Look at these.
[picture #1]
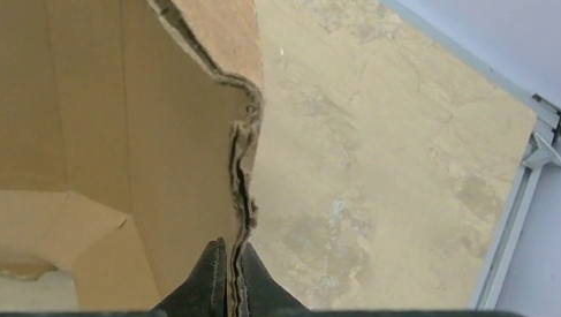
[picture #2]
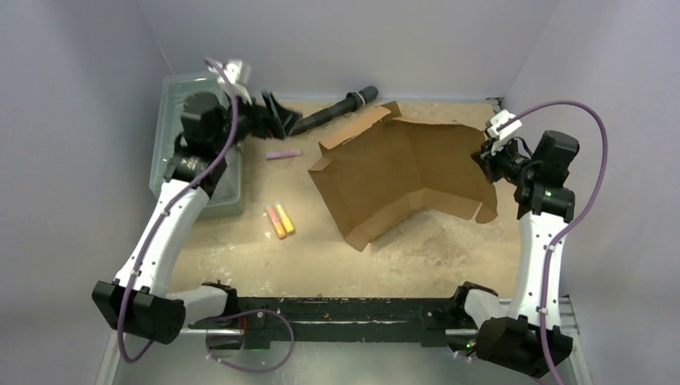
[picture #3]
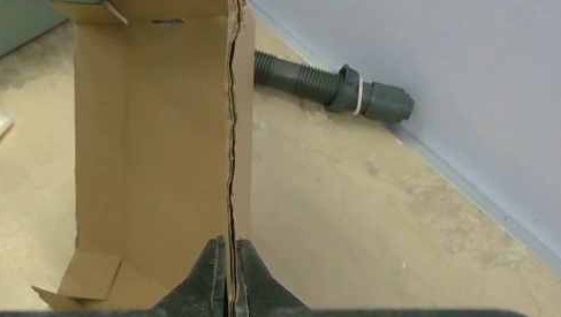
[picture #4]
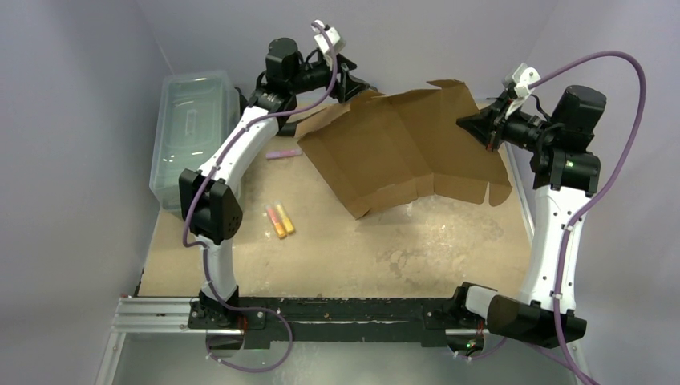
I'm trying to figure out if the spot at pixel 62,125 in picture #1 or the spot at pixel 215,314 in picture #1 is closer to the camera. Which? the spot at pixel 215,314 in picture #1
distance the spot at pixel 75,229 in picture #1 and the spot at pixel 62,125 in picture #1 approx 93 mm
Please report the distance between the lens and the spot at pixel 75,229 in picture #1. The camera is 376 mm from the spot at pixel 75,229 in picture #1.
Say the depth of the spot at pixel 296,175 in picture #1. Close to 488 mm.
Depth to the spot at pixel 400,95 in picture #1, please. It's 564 mm away.
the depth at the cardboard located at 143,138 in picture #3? 417 mm, roughly.
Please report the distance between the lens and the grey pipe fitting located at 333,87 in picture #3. 698 mm, roughly.
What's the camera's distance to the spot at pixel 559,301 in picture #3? I'd say 626 mm.
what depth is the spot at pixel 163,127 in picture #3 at Roughly 399 mm.
